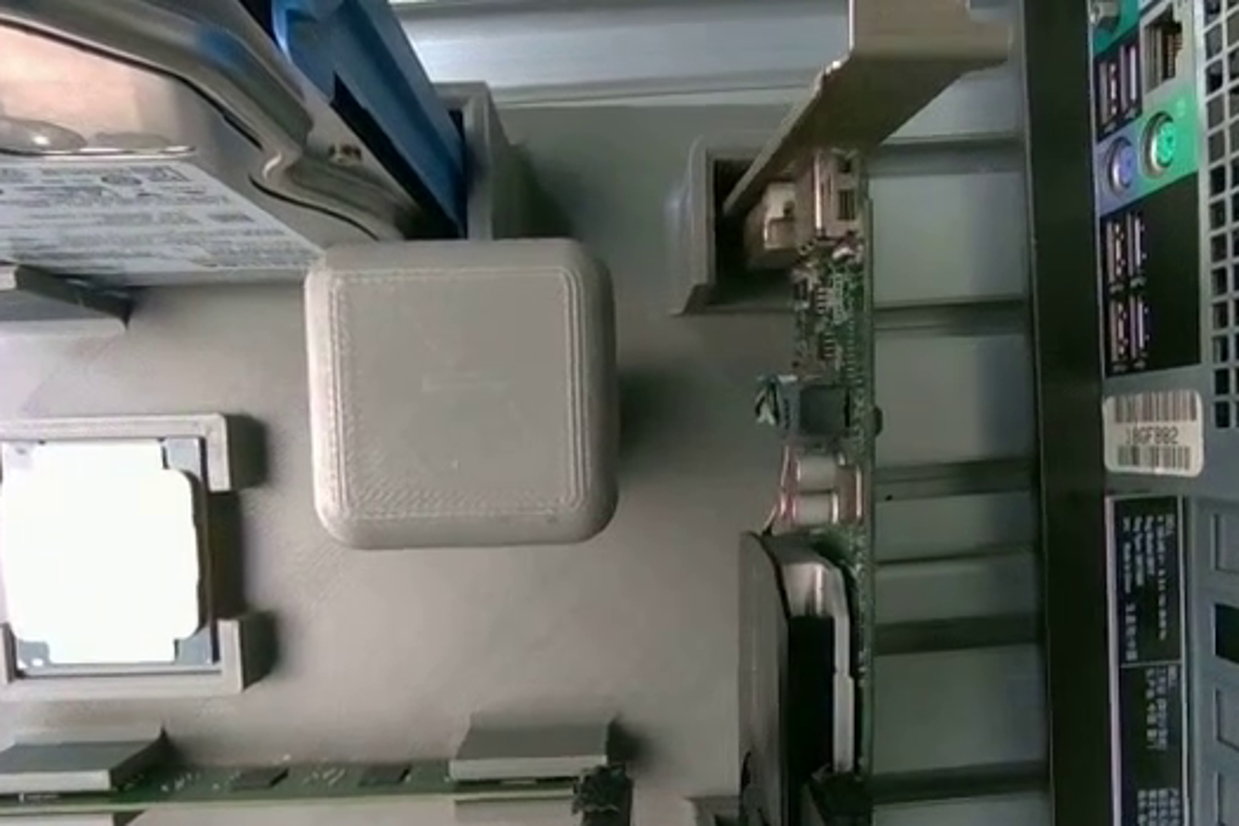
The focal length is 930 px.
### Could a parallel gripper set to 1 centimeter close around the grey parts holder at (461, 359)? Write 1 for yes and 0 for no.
0

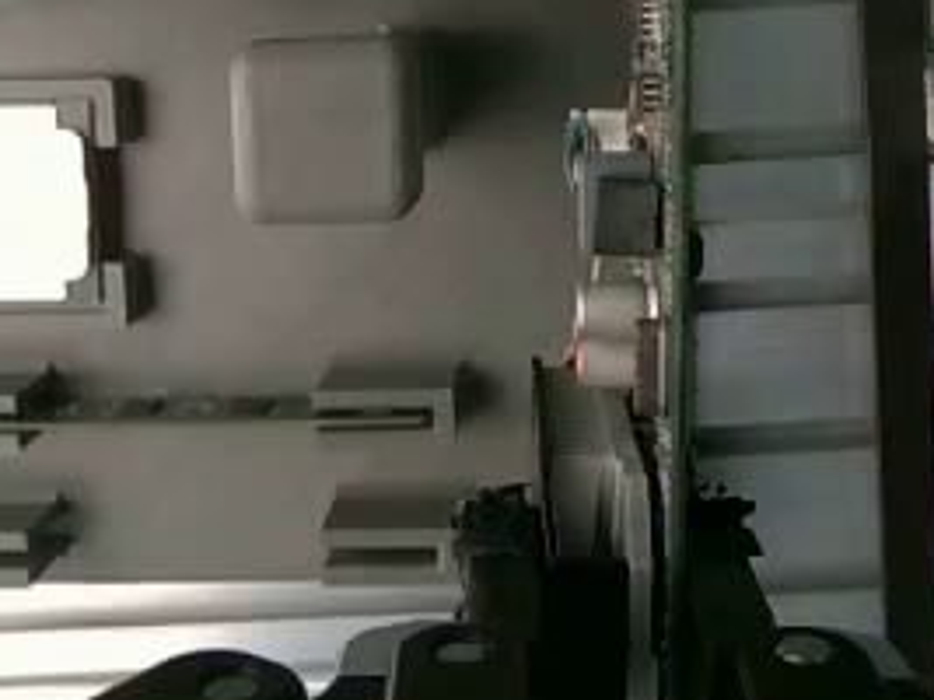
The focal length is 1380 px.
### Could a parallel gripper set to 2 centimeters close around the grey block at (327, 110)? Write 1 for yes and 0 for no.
0

